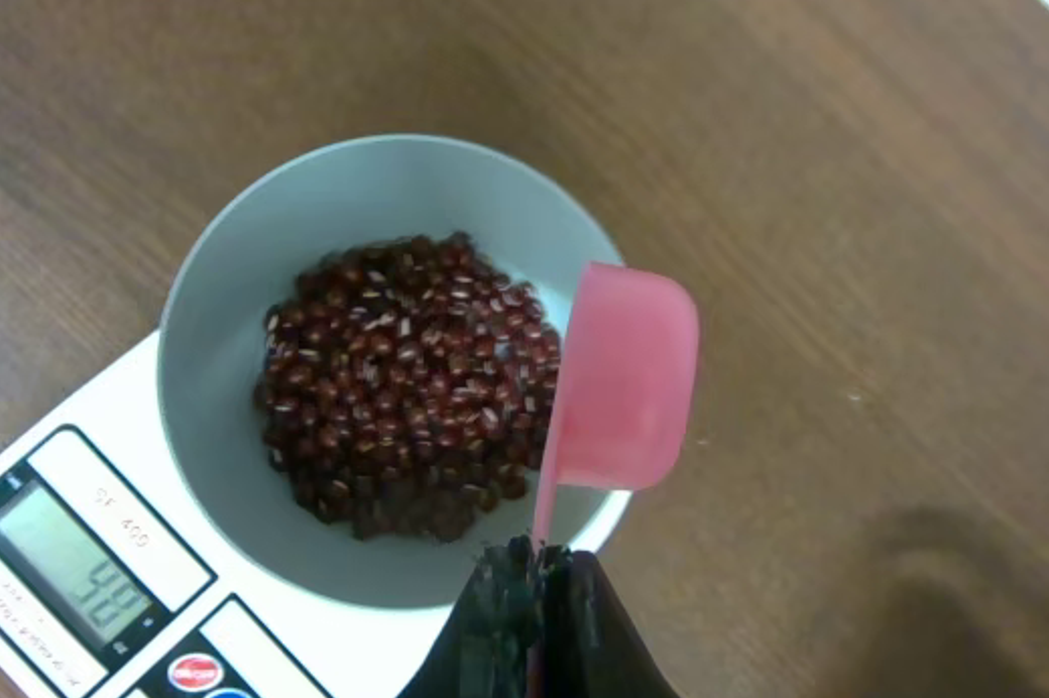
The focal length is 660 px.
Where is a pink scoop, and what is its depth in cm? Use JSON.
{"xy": [630, 345], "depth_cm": 11.4}
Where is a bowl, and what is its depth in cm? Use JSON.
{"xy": [384, 186], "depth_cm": 18.5}
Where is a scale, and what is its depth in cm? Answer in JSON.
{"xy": [75, 559], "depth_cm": 19.8}
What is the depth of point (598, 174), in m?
0.28
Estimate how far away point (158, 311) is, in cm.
23.4
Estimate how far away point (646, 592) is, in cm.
24.7
